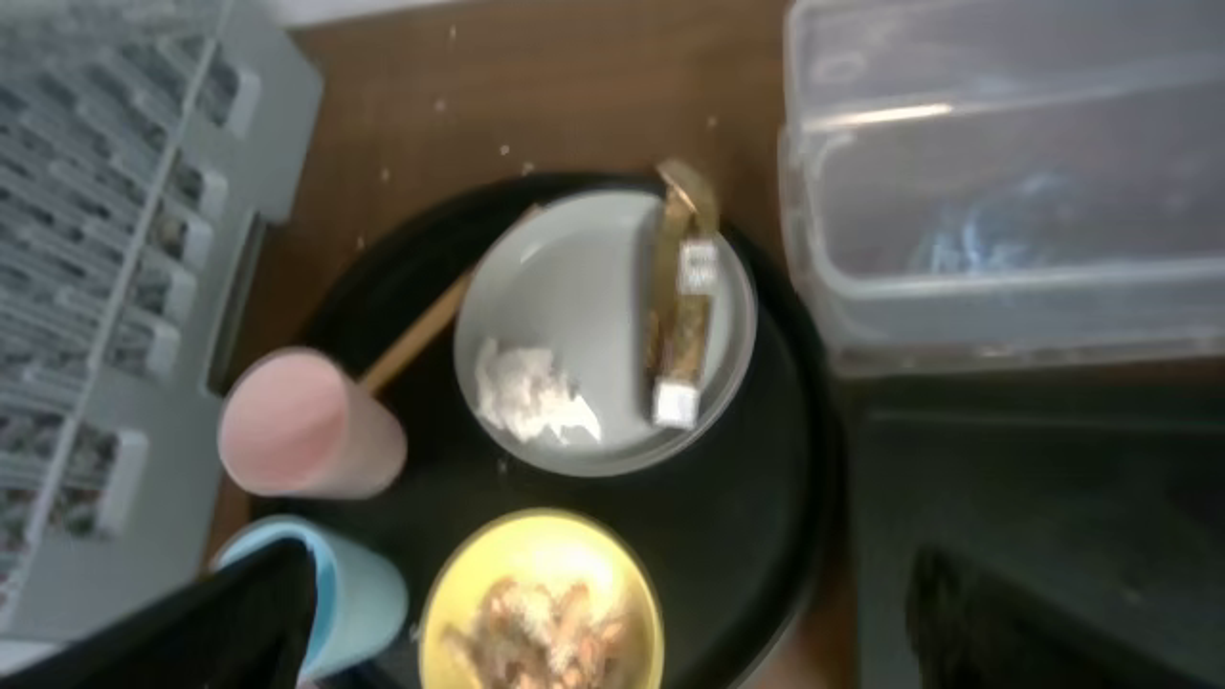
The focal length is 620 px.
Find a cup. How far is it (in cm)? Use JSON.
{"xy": [312, 402], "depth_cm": 34.9}
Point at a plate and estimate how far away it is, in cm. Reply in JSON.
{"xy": [559, 289], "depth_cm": 41.8}
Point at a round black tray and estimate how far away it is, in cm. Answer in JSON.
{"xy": [720, 513], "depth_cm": 34.5}
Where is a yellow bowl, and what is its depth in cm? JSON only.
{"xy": [546, 546], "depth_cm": 33.2}
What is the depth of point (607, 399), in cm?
38.2
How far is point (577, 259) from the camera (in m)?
0.424
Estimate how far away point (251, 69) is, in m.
0.478
